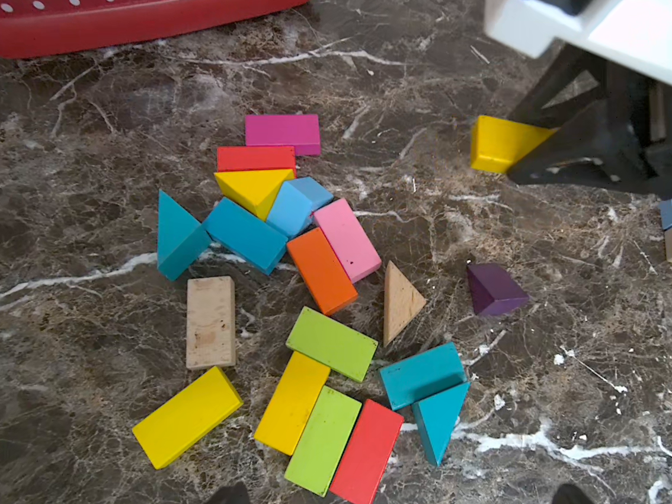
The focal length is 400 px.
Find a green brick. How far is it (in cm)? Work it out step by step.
Location: (336, 411)
Edges: (303, 432), (343, 449)
Span in the image = sqrt((343 - 303)^2 + (449 - 432)^2) = 43 px
True span ≈ 3.0 cm
Distance = focal length * true span / span in the image = 400 * 3.0 / 43 = 27.9 cm
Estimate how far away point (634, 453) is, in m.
0.313
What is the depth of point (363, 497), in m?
0.261
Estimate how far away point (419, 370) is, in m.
0.290
